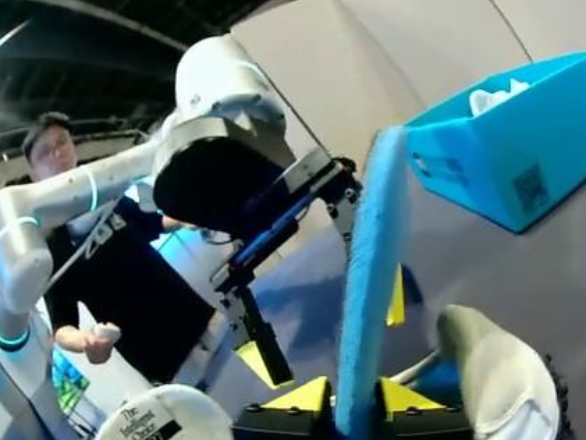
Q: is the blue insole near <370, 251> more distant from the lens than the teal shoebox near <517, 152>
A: no
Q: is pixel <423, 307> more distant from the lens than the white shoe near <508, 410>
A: yes
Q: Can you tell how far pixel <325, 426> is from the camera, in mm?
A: 77 mm
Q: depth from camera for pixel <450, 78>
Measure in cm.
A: 151.0 cm
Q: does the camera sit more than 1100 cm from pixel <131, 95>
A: no
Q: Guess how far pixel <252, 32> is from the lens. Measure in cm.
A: 145.4 cm
